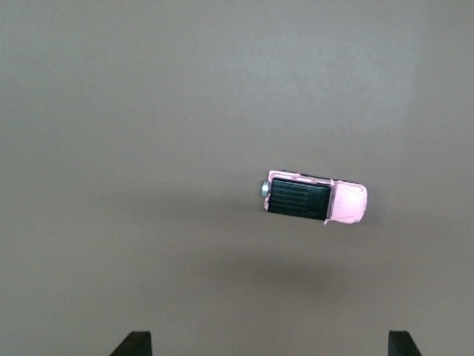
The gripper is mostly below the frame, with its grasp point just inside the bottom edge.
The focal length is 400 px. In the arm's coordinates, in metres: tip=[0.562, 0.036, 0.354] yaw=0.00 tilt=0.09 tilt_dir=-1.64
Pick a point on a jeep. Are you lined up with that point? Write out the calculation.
Jeep: pixel (314, 200)
Where the gripper would land: (288, 195)
Gap right in the image: about 0.029 m
Gap up in the image: about -0.008 m
Image right, in the arm's axes = (cos(yaw), sin(yaw)) = (cos(0.00), sin(0.00)) = (1.000, 0.000)
Image up, in the arm's axes = (-sin(yaw), cos(yaw)) = (0.000, 1.000)
Move = gap right * image right + gap up * image up = 0.029 * (1.000, 0.000) + (-0.008) * (0.000, 1.000) = (0.029, -0.008) m
Target = tip + move = (0.562, 0.036) + (0.029, -0.008) = (0.591, 0.028) m
Length of the move = sqrt(0.029^2 + (-0.008)^2) = 0.030 m
Lined up (within 0.02 m)? 0.030 >= 0.02, so no
